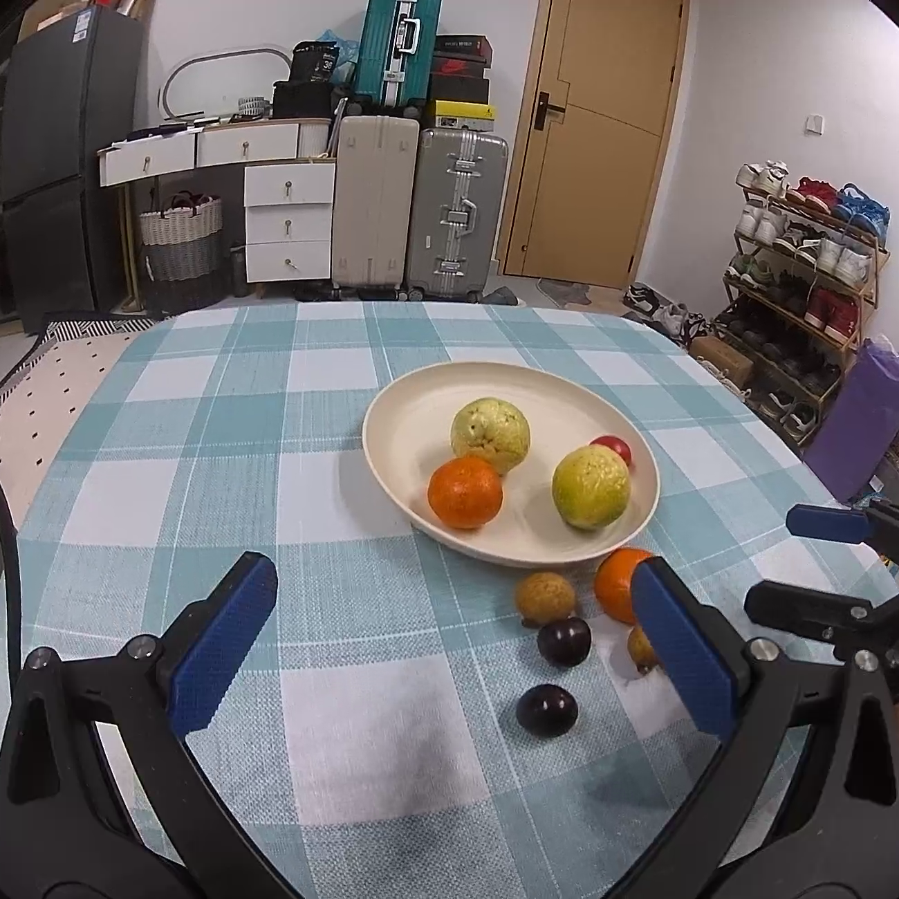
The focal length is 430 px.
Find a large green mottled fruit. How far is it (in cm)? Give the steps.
Location: (489, 429)
Opposite edges: (455, 417), (528, 449)
Size in pixels = sqrt((528 - 455)^2 + (449 - 417)^2) = 80 px
Actual size ≈ 4.7 cm
Distance from the camera = focal length * actual size / size in pixels = 430 * 4.7 / 80 = 25.3 cm
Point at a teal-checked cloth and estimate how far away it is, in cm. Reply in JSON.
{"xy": [366, 747], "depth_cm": 13.8}
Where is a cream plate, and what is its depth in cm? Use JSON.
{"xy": [404, 435], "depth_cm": 29.4}
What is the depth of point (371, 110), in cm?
124.1
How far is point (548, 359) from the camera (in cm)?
43.6
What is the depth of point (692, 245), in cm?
195.6
